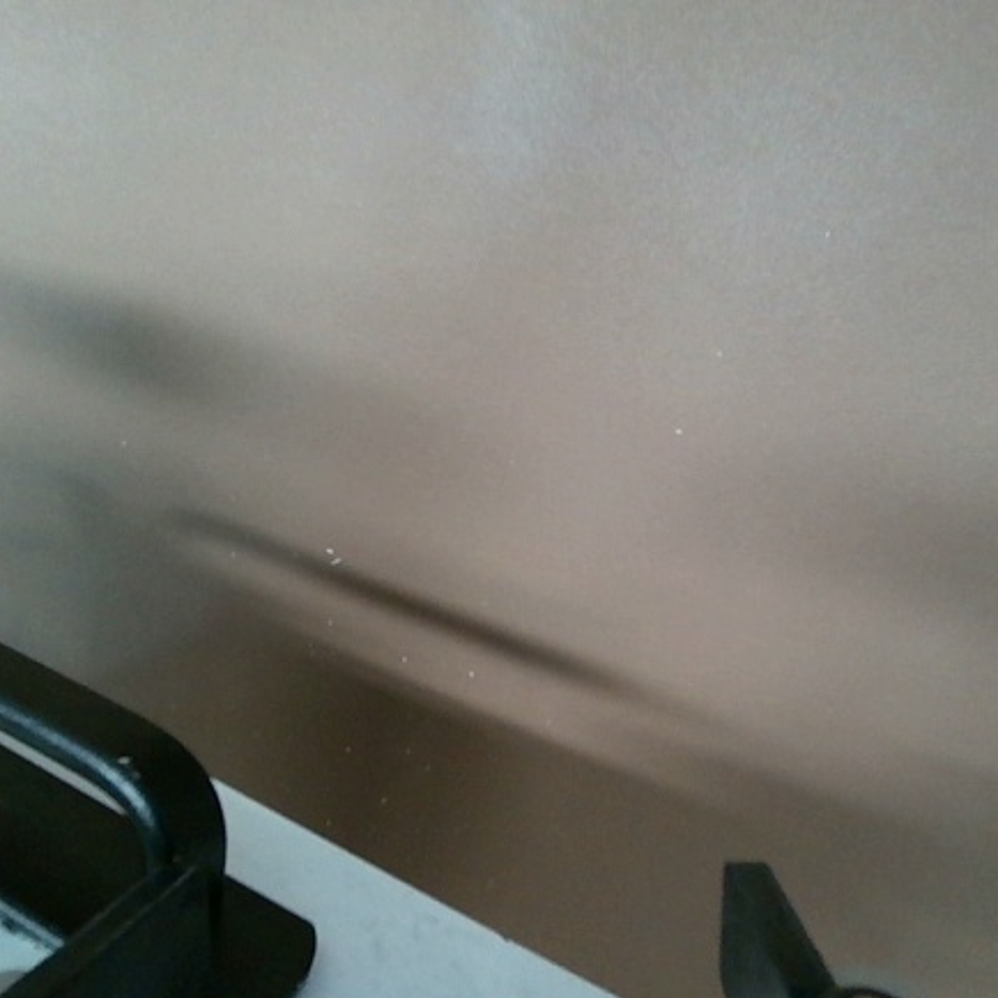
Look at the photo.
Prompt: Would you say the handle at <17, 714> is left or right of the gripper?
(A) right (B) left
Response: B

